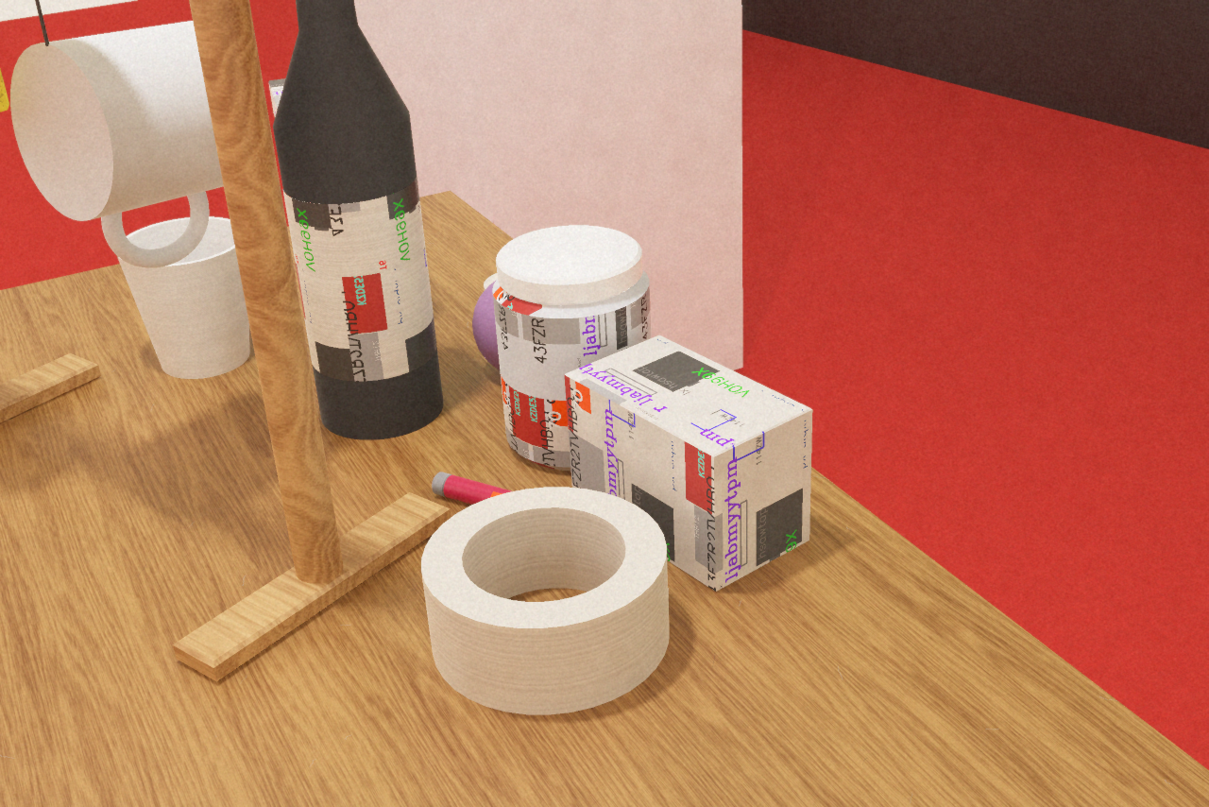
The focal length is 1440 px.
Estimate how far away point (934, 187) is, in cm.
302.7
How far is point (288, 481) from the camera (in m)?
0.688
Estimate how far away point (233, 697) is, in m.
0.660
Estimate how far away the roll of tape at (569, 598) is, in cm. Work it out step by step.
Actual size ≈ 10.8 cm
Endpoints: (427, 612), (667, 589)
Apparent size = √((667 - 427)² + (612 - 589)²) = 241 px
Distance from the camera = focal length × actual size / apparent size = 1440 × 10.8 / 241 = 64.5 cm
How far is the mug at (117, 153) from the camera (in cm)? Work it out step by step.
Actual size ≈ 11.9 cm
Endpoints: (96, 35), (138, 266)
Apparent size = √((138 - 96)² + (266 - 35)²) = 235 px
Distance from the camera = focal length × actual size / apparent size = 1440 × 11.9 / 235 = 72.9 cm
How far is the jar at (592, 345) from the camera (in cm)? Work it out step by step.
Actual size ≈ 8.1 cm
Endpoints: (499, 354), (645, 340)
Apparent size = √((645 - 499)² + (354 - 340)²) = 147 px
Distance from the camera = focal length × actual size / apparent size = 1440 × 8.1 / 147 = 79.3 cm
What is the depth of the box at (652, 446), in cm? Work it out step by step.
Actual size ≈ 14.0 cm
Endpoints: (567, 405), (809, 522)
Apparent size = √((809 - 567)² + (522 - 405)²) = 269 px
Distance from the camera = focal length × actual size / apparent size = 1440 × 14.0 / 269 = 74.9 cm
